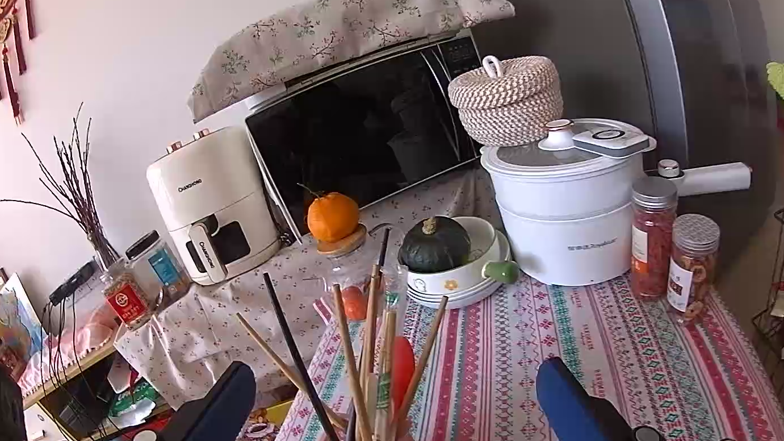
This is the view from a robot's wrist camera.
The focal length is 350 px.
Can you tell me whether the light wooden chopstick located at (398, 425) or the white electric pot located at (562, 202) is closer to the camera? the light wooden chopstick
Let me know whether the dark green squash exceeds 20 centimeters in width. no
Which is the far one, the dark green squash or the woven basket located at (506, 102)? the dark green squash
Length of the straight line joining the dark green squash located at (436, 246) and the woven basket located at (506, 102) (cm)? 21.5 centimeters
